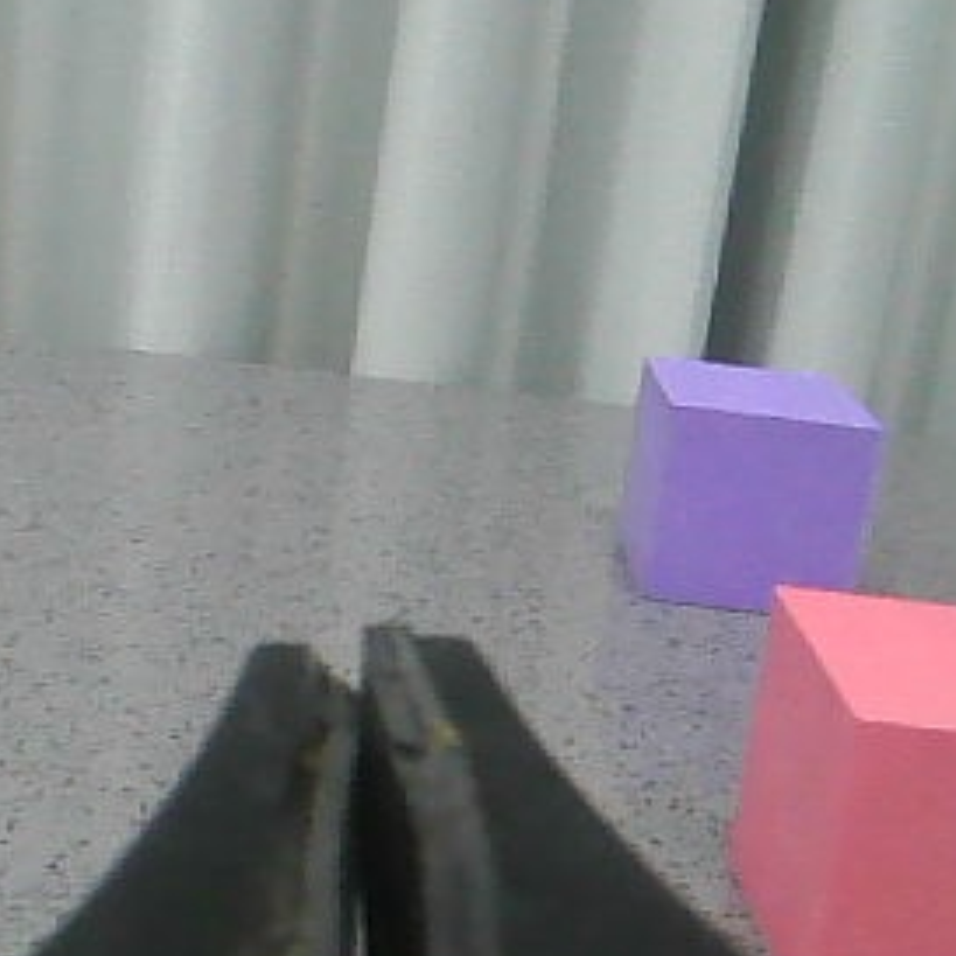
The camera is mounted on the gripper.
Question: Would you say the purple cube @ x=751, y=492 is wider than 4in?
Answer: no

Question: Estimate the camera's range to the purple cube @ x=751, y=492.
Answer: about 49.4cm

